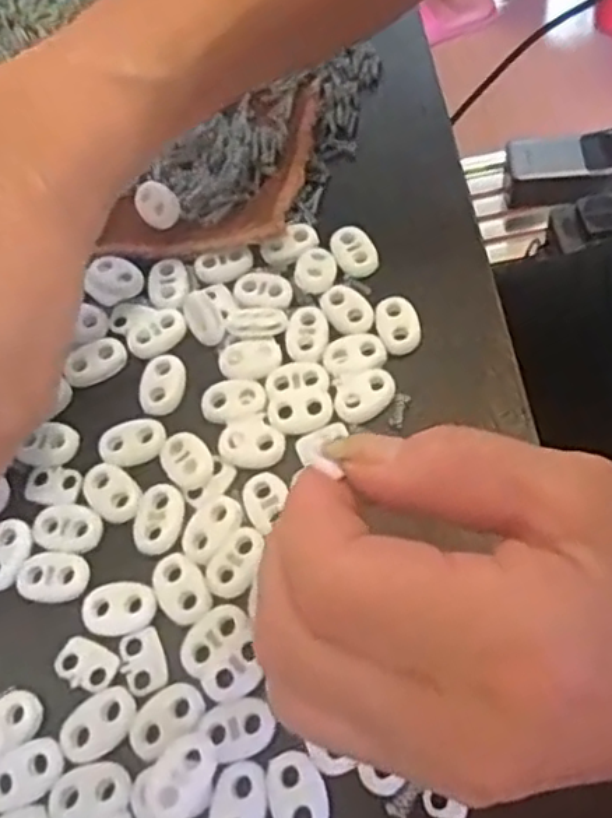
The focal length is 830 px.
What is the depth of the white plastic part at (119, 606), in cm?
25.7
